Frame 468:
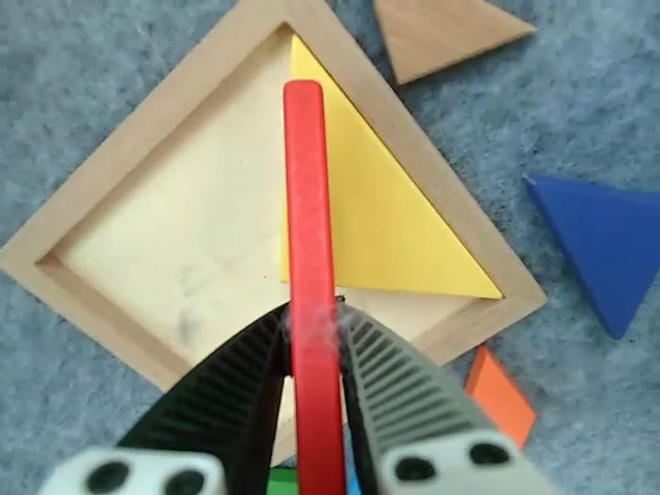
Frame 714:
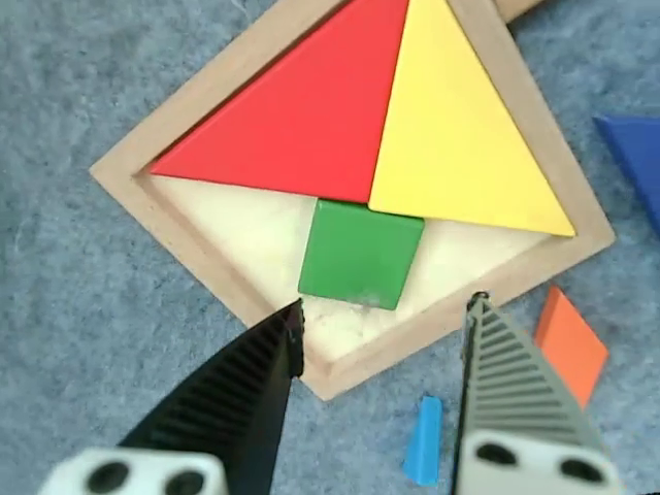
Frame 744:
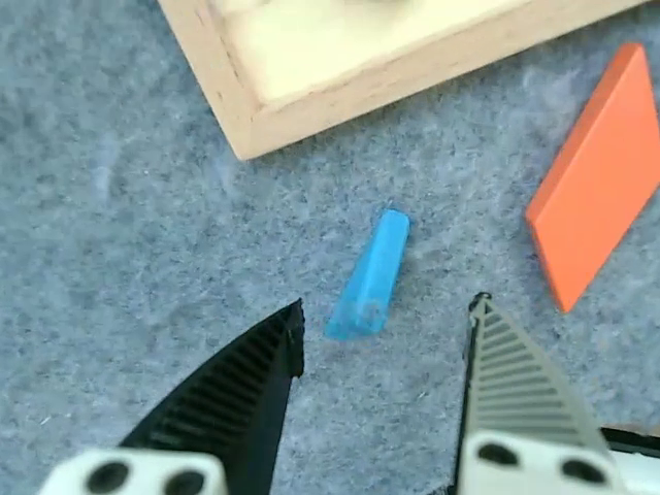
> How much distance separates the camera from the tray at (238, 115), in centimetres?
11.1 centimeters.
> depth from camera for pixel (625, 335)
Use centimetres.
15.6 centimeters.
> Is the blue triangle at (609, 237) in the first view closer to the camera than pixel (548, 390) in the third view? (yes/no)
No.
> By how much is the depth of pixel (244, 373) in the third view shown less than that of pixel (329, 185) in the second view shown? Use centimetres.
4.4 centimeters.
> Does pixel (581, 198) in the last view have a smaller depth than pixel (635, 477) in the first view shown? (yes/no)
Yes.
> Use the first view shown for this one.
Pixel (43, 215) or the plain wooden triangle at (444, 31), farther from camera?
Pixel (43, 215).
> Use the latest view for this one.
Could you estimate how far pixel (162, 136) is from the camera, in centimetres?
12.2 centimeters.
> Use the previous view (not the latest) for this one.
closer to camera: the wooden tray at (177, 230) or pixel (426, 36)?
Pixel (426, 36).
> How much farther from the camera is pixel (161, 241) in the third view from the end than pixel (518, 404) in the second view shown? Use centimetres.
5.9 centimeters.
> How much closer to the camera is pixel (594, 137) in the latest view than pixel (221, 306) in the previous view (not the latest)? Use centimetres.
6.1 centimeters.
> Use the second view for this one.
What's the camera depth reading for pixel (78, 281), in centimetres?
17.2 centimeters.
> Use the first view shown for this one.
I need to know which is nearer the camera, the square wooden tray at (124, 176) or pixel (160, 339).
The square wooden tray at (124, 176).
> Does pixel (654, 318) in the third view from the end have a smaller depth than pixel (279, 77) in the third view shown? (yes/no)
No.
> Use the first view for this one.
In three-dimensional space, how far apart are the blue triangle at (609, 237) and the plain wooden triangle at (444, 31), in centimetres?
7.5 centimeters.
